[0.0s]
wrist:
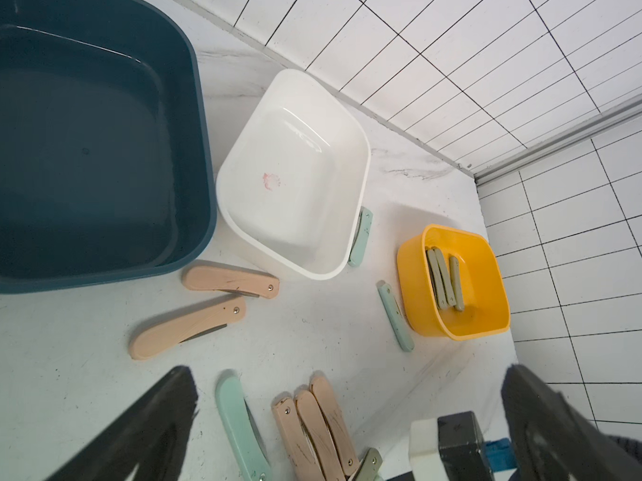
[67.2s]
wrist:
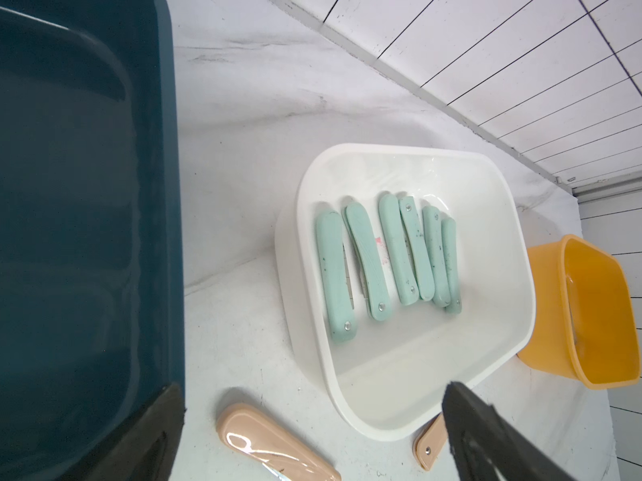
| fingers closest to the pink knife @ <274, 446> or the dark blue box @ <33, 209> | pink knife |
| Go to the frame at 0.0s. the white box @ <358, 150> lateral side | right |
